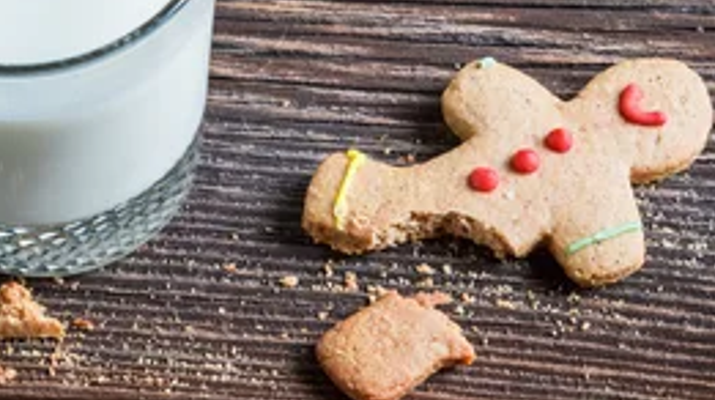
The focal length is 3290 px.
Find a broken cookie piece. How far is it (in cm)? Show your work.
Position in the image: (393, 349)
Opposite edges: (324, 371), (458, 327)
Apparent size = sqrt((458 - 324)^2 + (371 - 327)^2) = 141 px
Actual size ≈ 2.9 cm
Distance = focal length * actual size / apparent size = 3290 * 2.9 / 141 = 67.7 cm
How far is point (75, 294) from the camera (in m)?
0.688
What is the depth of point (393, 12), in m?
0.730
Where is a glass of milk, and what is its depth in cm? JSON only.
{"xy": [31, 9], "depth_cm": 64.8}
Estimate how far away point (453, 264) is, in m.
0.688
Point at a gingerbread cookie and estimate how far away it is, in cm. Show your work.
Position in the image: (527, 168)
Opposite edges: (302, 223), (708, 130)
Apparent size = sqrt((708 - 302)^2 + (223 - 130)^2) = 417 px
Actual size ≈ 8.7 cm
Distance = focal length * actual size / apparent size = 3290 * 8.7 / 417 = 68.6 cm
